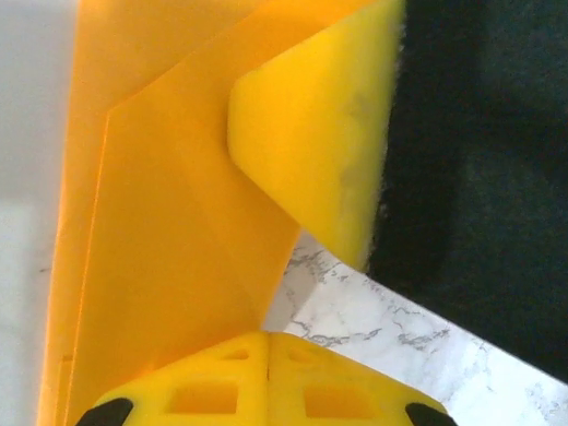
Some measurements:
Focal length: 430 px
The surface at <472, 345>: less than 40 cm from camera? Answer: Yep
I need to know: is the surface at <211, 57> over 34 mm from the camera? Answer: Yep
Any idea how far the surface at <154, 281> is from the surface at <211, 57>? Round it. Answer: Around 4 cm
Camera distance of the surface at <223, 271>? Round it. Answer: Around 9 cm
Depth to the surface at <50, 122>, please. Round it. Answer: Around 6 cm
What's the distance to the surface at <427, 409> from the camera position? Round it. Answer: Around 6 cm
